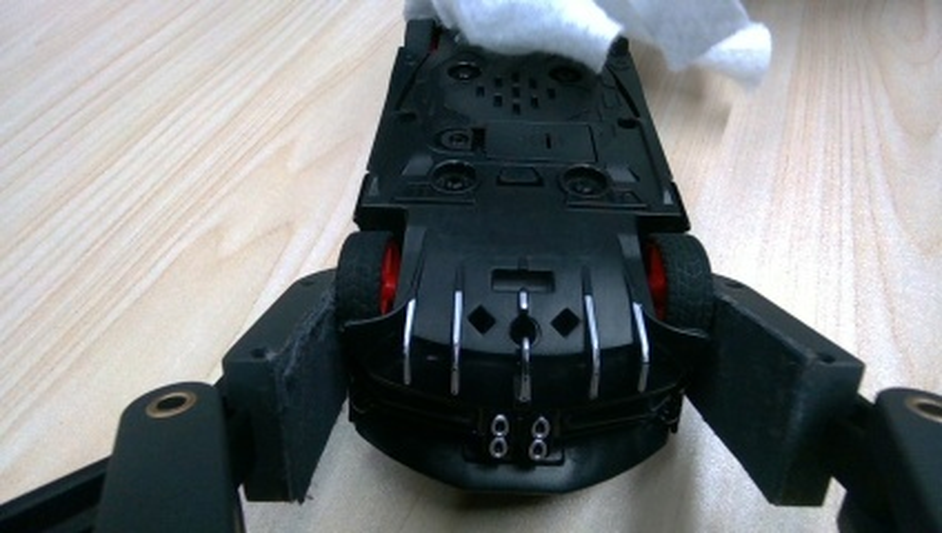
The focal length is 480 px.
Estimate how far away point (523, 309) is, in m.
0.073
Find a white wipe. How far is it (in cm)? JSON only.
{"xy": [580, 32], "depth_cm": 11.5}
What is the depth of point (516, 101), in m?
0.106
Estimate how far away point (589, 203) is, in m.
0.086
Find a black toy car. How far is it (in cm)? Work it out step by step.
Position in the image: (525, 278)
Edges: (344, 245), (711, 283)
Size in pixels = √((711 − 344)² + (283 − 245)²) = 369 px
Physical size ≈ 6.0 cm
Depth = focal length × physical size ÷ size in pixels = 480 × 6.0 ÷ 369 = 7.8 cm
